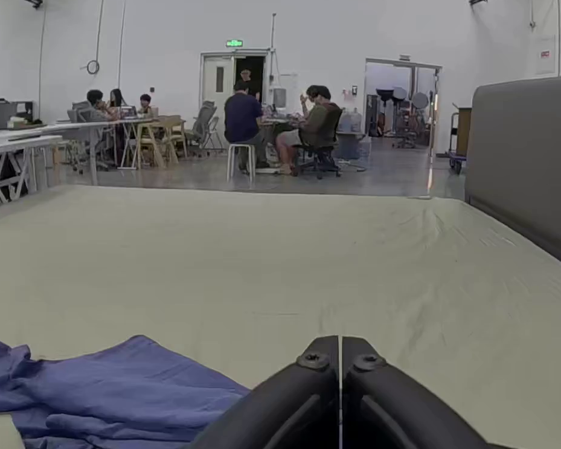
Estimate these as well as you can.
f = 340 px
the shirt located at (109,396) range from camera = 14.9 in
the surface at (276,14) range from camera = 242.2 in
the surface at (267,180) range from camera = 168.1 in
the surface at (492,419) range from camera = 12.6 in
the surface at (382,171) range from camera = 201.0 in
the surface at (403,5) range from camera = 231.6 in
